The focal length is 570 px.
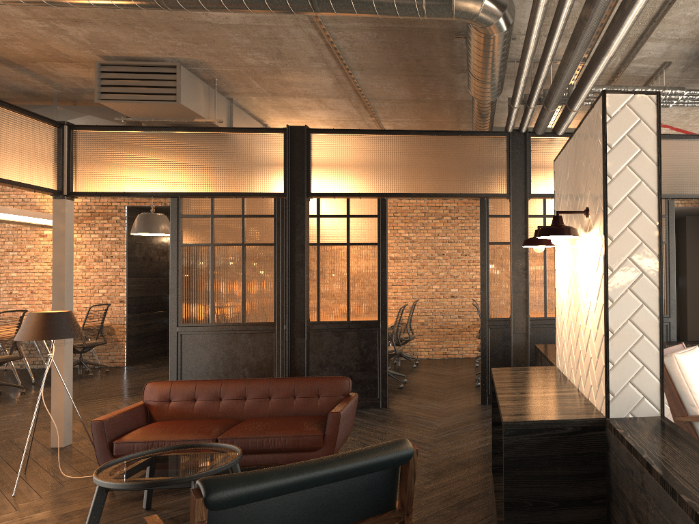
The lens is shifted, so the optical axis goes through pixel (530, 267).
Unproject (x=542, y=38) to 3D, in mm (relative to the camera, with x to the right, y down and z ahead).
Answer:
(86, -1649, 4085)

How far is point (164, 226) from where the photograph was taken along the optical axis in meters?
6.88

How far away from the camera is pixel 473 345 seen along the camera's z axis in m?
9.91

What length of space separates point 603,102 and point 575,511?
160 centimetres

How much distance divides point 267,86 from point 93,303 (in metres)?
6.82

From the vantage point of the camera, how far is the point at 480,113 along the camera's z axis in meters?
4.87

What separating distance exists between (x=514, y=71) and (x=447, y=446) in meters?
3.15

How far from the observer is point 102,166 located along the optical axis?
489cm

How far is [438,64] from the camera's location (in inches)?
179

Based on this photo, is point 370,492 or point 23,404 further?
point 23,404

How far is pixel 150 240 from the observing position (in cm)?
1004

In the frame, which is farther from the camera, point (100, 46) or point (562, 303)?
point (100, 46)

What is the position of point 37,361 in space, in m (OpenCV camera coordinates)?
(-7.97, 1.52, 9.20)

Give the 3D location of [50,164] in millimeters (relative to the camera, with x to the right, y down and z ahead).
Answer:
(-3968, -852, 4696)

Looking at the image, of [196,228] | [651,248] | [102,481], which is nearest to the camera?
[651,248]

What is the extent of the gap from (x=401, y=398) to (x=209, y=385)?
257 cm

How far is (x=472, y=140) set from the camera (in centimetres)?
521

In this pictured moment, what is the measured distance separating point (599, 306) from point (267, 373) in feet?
16.0

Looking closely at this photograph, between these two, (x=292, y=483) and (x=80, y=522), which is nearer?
(x=292, y=483)

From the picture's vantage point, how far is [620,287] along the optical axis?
2228mm

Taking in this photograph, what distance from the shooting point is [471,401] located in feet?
20.9

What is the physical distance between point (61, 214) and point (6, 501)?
2370mm

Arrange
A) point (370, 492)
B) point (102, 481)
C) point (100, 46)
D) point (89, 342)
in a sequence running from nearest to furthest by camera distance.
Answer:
point (370, 492)
point (102, 481)
point (100, 46)
point (89, 342)
